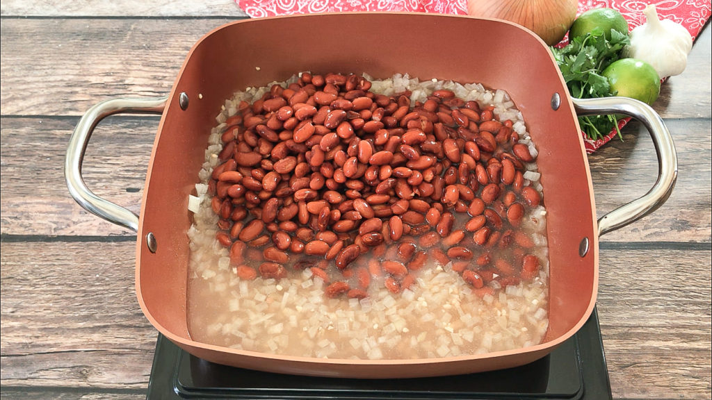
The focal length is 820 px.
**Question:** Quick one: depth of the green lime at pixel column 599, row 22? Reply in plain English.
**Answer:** It's roughly 62.8 centimetres from the lens.

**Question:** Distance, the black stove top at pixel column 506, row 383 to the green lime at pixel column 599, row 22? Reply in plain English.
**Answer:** That's roughly 29.2 centimetres.

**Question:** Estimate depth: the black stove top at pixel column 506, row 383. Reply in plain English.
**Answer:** Close to 51.5 centimetres.

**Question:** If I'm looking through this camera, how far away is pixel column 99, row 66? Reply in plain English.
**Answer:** I'd estimate 69.9 centimetres.

